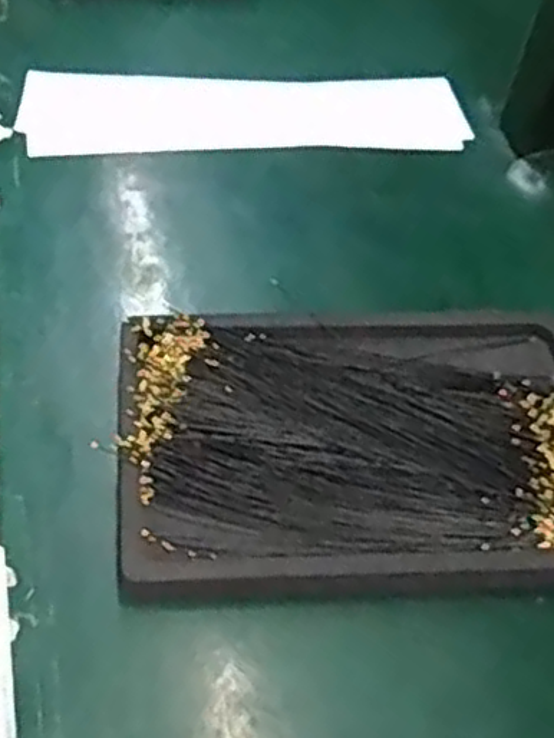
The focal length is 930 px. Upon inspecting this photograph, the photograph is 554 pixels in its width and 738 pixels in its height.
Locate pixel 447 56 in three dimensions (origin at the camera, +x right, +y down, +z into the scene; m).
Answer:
(0.133, -0.247, 0.747)

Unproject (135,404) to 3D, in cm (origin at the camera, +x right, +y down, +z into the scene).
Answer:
(-7.2, 1.8, 46.5)

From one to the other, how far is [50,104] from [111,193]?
0.335 ft

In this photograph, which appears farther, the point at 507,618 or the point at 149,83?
the point at 149,83

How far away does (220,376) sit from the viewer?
48.0 cm

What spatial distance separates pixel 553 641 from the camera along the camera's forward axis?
1.415 ft

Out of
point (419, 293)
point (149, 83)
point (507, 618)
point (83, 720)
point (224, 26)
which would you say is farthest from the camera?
point (224, 26)

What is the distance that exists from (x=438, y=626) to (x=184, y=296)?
0.744ft

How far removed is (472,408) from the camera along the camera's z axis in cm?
48.7

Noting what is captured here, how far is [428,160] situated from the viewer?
64.1 centimetres

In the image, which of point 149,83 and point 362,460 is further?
point 149,83

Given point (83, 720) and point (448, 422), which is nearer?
point (83, 720)

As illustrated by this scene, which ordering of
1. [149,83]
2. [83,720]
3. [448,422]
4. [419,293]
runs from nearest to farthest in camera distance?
[83,720] → [448,422] → [419,293] → [149,83]

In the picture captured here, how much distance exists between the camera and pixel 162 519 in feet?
1.436

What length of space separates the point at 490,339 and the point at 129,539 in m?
0.236

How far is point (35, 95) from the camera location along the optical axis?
63.6 cm

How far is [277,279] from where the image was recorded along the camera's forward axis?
55.6 cm

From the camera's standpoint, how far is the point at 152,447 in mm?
454

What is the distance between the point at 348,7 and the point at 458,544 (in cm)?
49.5

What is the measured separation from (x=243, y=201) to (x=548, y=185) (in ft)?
0.657

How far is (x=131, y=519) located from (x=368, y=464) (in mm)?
119

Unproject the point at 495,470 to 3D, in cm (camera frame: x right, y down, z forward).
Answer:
(10.5, 4.9, 46.3)

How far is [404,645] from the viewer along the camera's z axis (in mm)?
423
